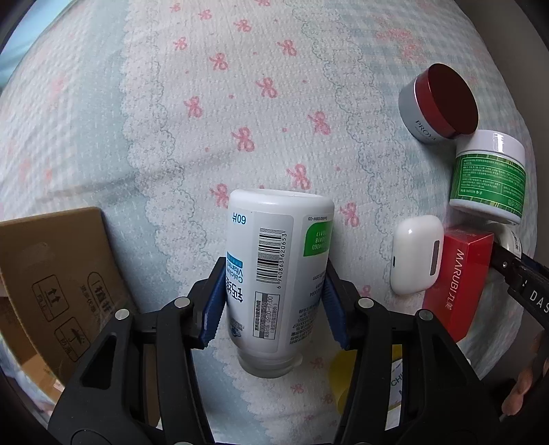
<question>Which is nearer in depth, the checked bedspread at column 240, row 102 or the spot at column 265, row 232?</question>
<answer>In the depth comparison of the checked bedspread at column 240, row 102 and the spot at column 265, row 232, the closer one is the spot at column 265, row 232.</answer>
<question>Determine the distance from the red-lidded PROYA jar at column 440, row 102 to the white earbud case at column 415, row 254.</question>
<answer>The distance from the red-lidded PROYA jar at column 440, row 102 to the white earbud case at column 415, row 254 is 3.8 inches.</answer>
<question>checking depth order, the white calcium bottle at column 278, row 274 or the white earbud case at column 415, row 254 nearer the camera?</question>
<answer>Of the white calcium bottle at column 278, row 274 and the white earbud case at column 415, row 254, the lower depth value goes to the white calcium bottle.</answer>
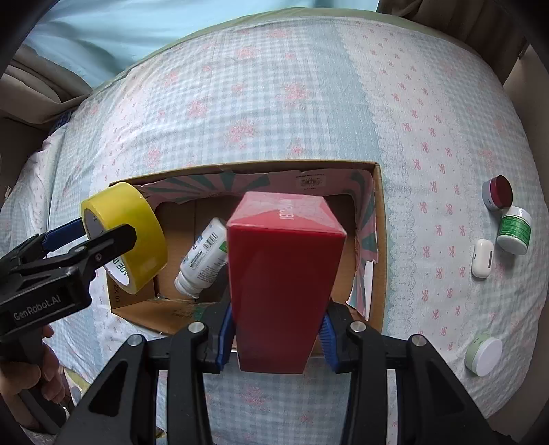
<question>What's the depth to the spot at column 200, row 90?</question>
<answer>The spot at column 200, row 90 appears at a camera distance of 12.0 inches.</answer>
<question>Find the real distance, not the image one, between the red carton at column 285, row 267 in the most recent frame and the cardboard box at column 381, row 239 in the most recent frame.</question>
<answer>The segment joining the red carton at column 285, row 267 in the most recent frame and the cardboard box at column 381, row 239 in the most recent frame has a length of 4.6 inches.</answer>
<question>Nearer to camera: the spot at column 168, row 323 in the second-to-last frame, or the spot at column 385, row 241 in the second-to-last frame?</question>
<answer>When the spot at column 168, row 323 in the second-to-last frame and the spot at column 385, row 241 in the second-to-last frame are compared by distance to the camera, the closer is the spot at column 168, row 323 in the second-to-last frame.</answer>
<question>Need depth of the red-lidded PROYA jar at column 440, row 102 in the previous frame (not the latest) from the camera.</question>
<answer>The red-lidded PROYA jar at column 440, row 102 in the previous frame (not the latest) has a depth from the camera of 3.3 inches.</answer>
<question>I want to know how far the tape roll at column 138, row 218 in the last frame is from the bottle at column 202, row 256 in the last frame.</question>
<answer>The tape roll at column 138, row 218 in the last frame and the bottle at column 202, row 256 in the last frame sit about 4.2 inches from each other.</answer>
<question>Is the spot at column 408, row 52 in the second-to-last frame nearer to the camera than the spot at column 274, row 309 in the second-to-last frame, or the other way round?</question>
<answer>Between the spot at column 408, row 52 in the second-to-last frame and the spot at column 274, row 309 in the second-to-last frame, the nearer to the camera turns out to be the spot at column 274, row 309 in the second-to-last frame.</answer>
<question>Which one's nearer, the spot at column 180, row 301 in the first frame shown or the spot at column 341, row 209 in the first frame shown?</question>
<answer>Measured from the camera, the closer of the spot at column 180, row 301 in the first frame shown and the spot at column 341, row 209 in the first frame shown is the spot at column 180, row 301 in the first frame shown.</answer>
